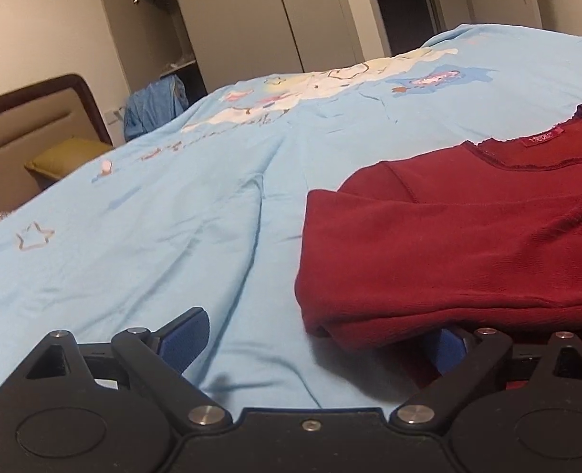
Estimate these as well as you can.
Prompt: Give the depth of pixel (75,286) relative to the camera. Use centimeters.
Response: 31.2

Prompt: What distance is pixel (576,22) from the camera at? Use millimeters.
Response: 1429

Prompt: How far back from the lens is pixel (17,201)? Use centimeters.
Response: 124.4

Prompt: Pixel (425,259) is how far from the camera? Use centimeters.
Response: 15.5

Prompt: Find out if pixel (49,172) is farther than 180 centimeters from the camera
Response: No

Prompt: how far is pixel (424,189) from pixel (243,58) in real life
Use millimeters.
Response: 2782

